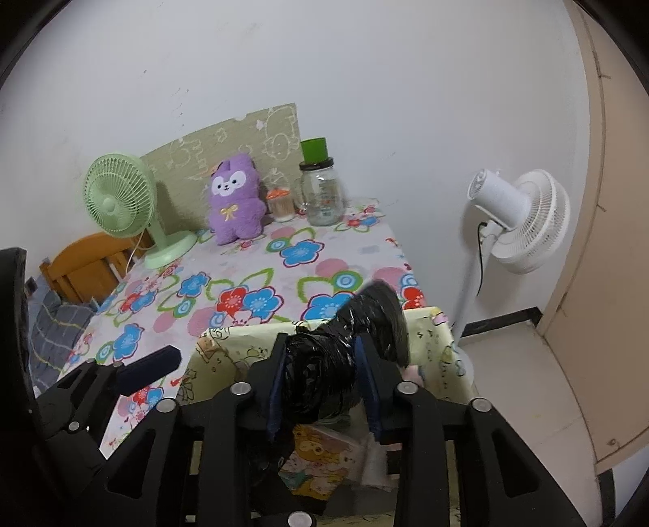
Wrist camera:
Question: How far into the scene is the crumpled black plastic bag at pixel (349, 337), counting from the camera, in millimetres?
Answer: Estimated at 125 millimetres.

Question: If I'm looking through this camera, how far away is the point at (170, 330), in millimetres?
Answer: 348 millimetres, roughly.

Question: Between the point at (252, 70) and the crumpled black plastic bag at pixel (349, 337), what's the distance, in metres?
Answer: Close to 0.642 metres.

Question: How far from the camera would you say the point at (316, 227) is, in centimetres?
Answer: 54.2 centimetres or so.

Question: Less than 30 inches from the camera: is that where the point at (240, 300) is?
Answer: Yep.

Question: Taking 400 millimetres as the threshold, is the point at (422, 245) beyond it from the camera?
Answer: Yep.

